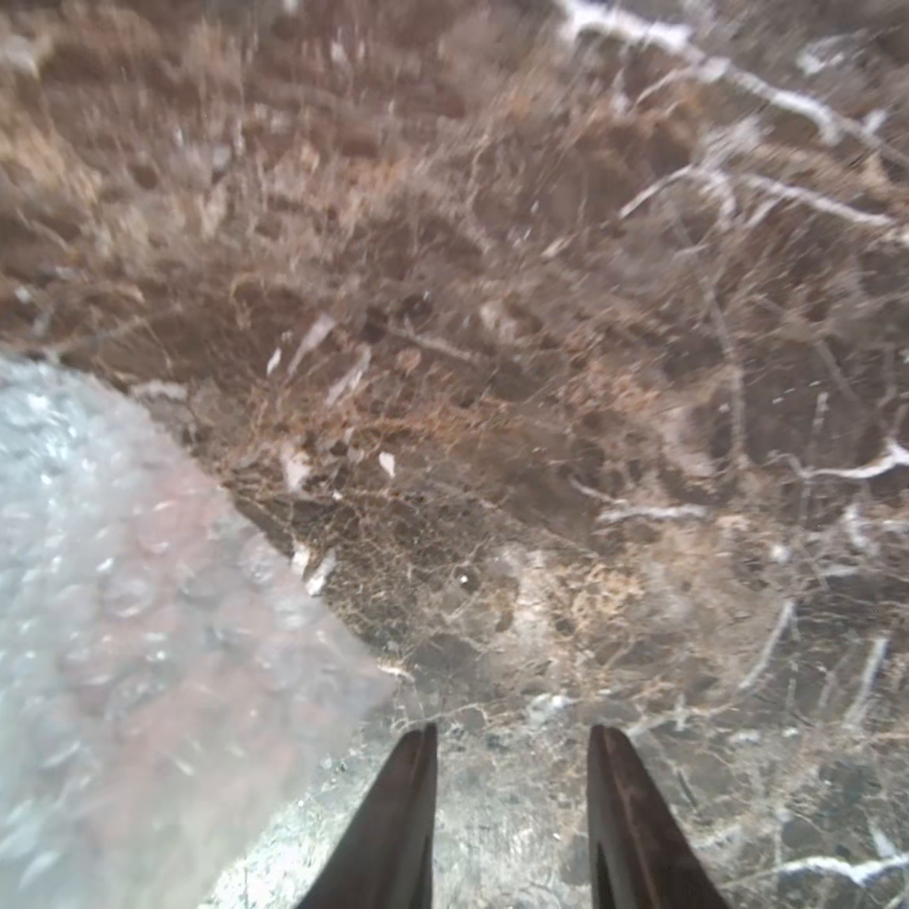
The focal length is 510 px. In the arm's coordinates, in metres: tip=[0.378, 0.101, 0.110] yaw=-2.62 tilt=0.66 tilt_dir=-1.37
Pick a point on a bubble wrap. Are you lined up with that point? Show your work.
Bubble wrap: at (139, 679)
Where the gripper would land if lowered vertically: (451, 661)
Error right in the picture ≈ -0.096 m
Error up in the picture ≈ -0.001 m
Picture right, in the arm's axes = (cos(yaw), sin(yaw)) = (cos(-2.62), sin(-2.62)) = (-0.867, -0.498)
Picture up, in the arm's axes = (-sin(yaw), cos(yaw)) = (0.498, -0.867)
Move = error right × picture right + error up × picture up = -0.096 × (-0.867, -0.498) + (-0.001) × (0.498, -0.867) = (0.083, 0.049) m
New position = tip + move = (0.378, 0.101) + (0.083, 0.049) = (0.461, 0.150) m
Distance to move = √(0.083² + 0.049²) = 0.096 m
Lined up (within 0.02 m)? 0.096 ≥ 0.02, so no
